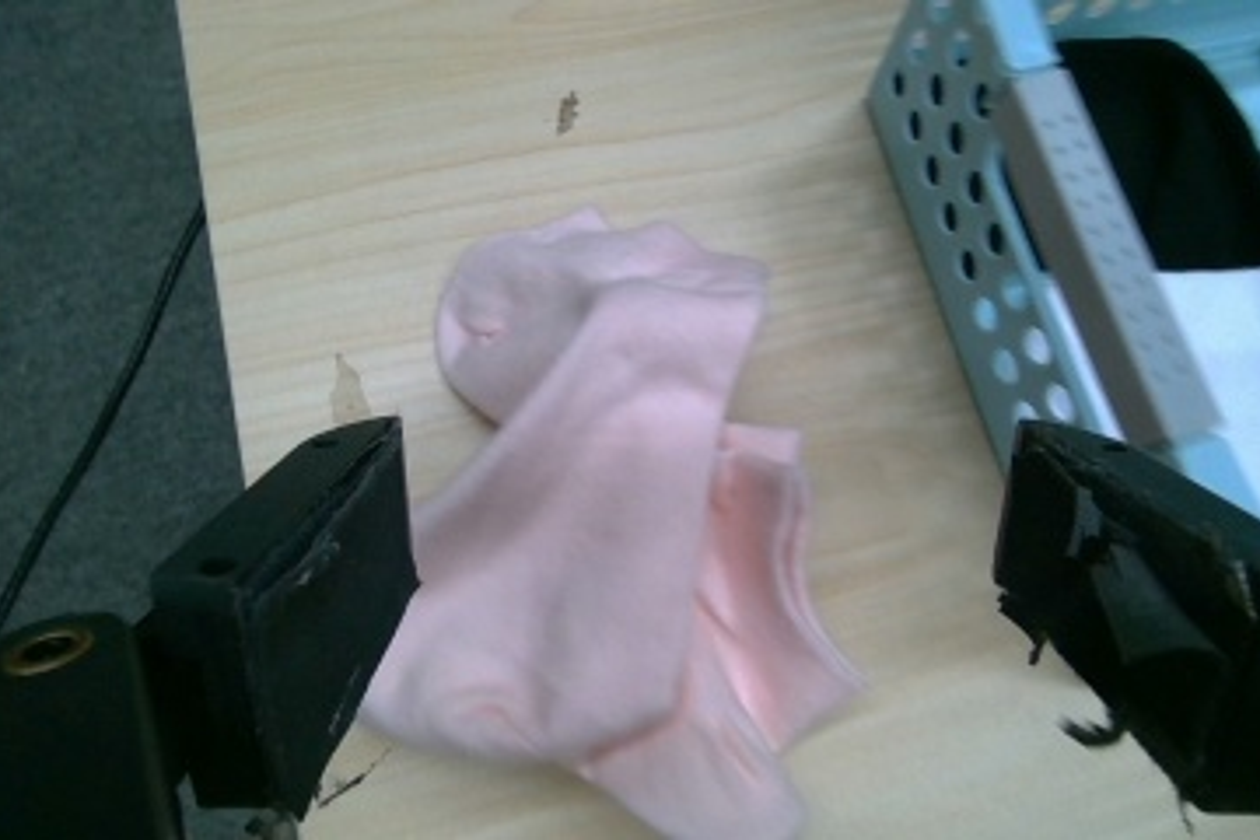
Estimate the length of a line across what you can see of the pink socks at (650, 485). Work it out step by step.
Actual size ≈ 15.0 cm
Edge pixels: (595, 784), (695, 244)
Apparent size = √((695 − 595)² + (784 − 244)²) = 549 px
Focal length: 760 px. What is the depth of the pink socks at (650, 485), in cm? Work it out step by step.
Depth = focal length × actual size ÷ apparent size = 760 × 15.0 ÷ 549 = 20.8 cm
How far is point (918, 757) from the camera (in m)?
0.198
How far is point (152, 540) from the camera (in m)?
0.794
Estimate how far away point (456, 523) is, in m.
0.194
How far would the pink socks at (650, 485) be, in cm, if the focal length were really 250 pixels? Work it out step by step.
Depth = focal length × actual size ÷ apparent size = 250 × 15.0 ÷ 549 = 6.8 cm
